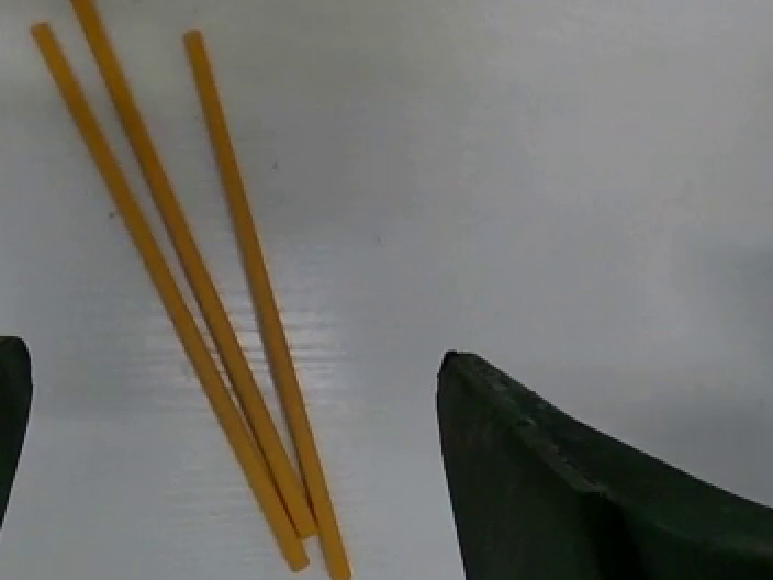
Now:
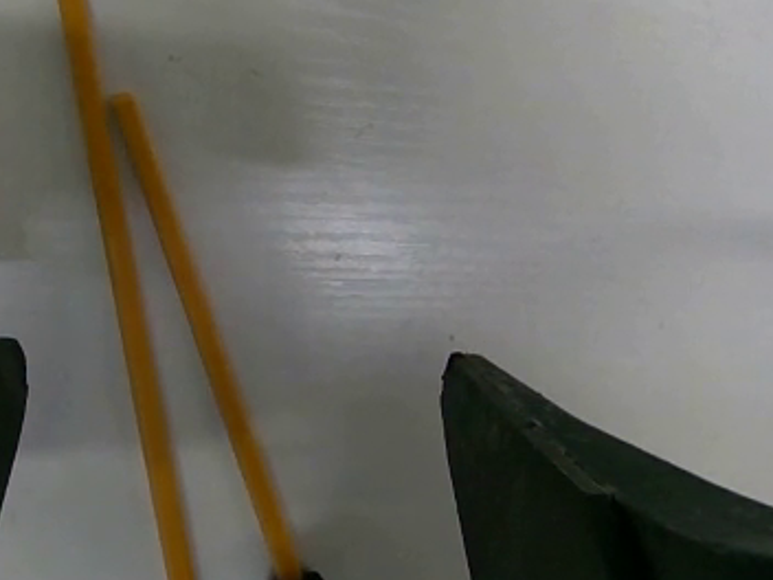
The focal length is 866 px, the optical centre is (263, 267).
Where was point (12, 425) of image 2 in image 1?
on the gripper
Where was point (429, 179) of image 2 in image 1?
[343, 97]
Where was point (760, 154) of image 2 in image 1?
[605, 75]
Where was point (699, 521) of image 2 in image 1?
on the gripper
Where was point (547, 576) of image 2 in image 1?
on the gripper
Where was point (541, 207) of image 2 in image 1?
[436, 121]
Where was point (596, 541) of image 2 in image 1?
on the gripper
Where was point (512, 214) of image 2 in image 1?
[413, 127]
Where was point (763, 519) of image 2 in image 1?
on the gripper
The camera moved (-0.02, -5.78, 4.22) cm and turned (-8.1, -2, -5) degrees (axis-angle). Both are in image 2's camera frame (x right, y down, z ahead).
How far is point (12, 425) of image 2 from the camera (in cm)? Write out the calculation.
Match in image 1: it moves with the camera, so can't triangulate
Estimated depth ≈ 14.4 cm
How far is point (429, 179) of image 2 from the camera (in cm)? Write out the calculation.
Match in image 1: (343, 97)
Lens distortion: small
Corrected for the turn = (343, 97) rotated by (8.1, 2, 5) degrees = (398, -26)
Shift in y = -26 − 179 = -205 px
Pixels from centre = -26 − 267 = -293 px
Depth = (focal length × move down − pixels from centre × move ahead) / shift = (866 × (-5.78) − (-293) × 4.22) / (-205) = (-5005.48 − (-1236.46)) / (-205) = -3769.02 / (-205) = 18.4 cm
